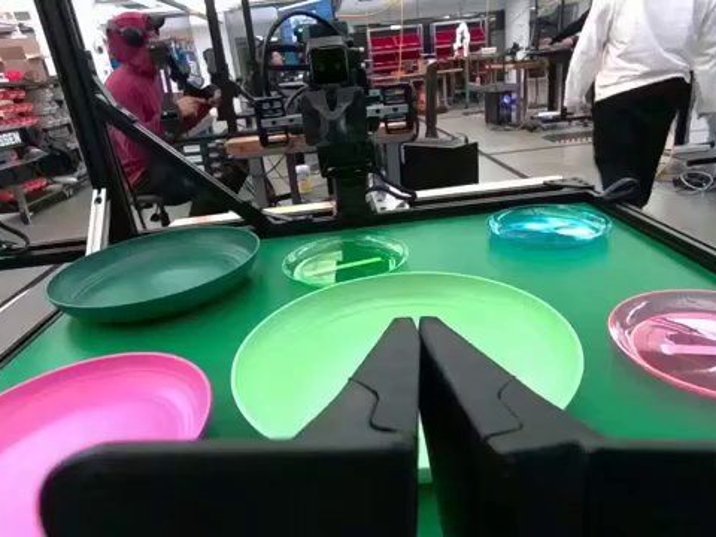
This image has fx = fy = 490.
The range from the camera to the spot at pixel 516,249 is 59.2 centimeters.
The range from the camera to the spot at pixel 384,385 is 7.2 centimeters.
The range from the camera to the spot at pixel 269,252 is 67.2 centimeters.
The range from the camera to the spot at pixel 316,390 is 35.5 centimeters.
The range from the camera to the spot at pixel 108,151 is 71.7 centimeters.
